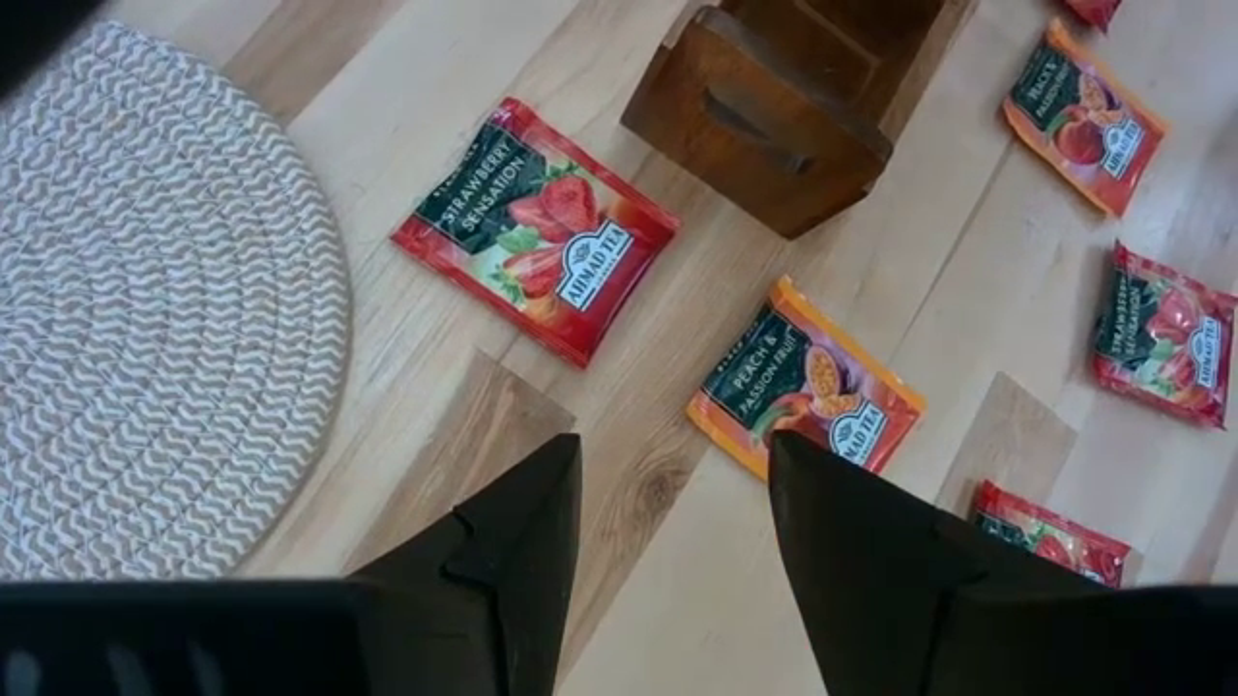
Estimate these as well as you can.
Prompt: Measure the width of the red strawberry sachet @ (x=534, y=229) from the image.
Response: To grasp the red strawberry sachet @ (x=534, y=229), the gripper must open about 7.1 cm.

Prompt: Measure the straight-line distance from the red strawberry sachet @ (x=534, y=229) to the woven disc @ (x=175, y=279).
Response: The estimated distance from the woven disc @ (x=175, y=279) to the red strawberry sachet @ (x=534, y=229) is 10.6 cm.

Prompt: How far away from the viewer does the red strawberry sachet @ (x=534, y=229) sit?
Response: In this image, the depth of the red strawberry sachet @ (x=534, y=229) is roughly 21.0 cm.

